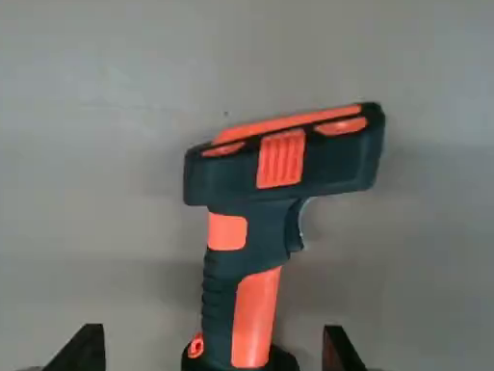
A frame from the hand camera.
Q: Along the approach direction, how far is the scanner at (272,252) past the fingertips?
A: About 5.2 cm along the axis.
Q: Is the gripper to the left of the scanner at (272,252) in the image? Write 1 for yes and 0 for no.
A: 1
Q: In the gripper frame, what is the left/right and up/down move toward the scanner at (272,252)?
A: Move 2.7 cm to the right and 2.1 cm up.
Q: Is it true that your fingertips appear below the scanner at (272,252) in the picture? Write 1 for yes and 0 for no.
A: 1.
